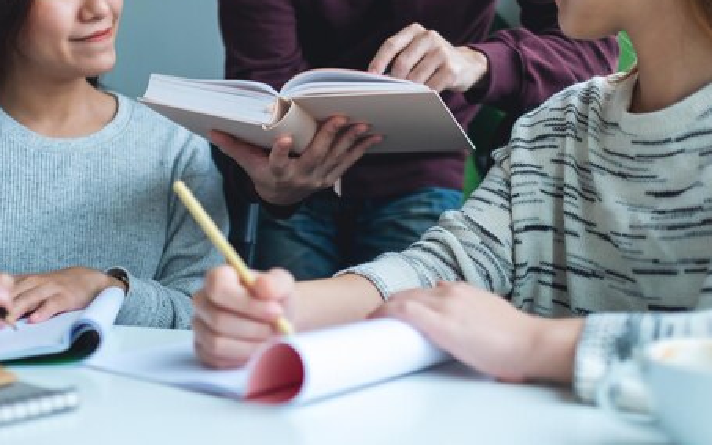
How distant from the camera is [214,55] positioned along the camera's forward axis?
107 inches

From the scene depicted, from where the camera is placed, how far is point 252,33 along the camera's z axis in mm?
1909

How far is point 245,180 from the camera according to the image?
1.77 m

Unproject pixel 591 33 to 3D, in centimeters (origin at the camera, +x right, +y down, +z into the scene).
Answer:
(27, -22, 130)

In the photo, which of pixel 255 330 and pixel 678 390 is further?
pixel 255 330

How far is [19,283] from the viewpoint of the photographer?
4.31 ft

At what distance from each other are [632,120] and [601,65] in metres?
0.70

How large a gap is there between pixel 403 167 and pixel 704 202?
80cm

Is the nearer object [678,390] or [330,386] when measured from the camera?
[678,390]

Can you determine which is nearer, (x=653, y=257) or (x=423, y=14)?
(x=653, y=257)

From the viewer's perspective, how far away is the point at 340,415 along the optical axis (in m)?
0.81

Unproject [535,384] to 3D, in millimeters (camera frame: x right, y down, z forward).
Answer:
(145, 131, 905)

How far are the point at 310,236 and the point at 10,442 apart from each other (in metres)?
1.19

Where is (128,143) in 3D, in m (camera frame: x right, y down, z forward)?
(-0.37, -0.13, 1.79)

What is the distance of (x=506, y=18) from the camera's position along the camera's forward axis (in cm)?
274

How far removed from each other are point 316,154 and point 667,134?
504 mm

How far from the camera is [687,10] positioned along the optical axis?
120 centimetres

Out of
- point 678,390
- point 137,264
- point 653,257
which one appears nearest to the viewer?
point 678,390

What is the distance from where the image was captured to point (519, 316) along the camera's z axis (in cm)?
92

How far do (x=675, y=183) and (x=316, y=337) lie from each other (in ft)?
1.61

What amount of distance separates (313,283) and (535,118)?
390 mm

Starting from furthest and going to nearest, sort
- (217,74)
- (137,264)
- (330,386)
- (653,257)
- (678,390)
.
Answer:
(217,74) > (137,264) > (653,257) > (330,386) > (678,390)

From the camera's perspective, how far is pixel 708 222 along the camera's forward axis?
113cm
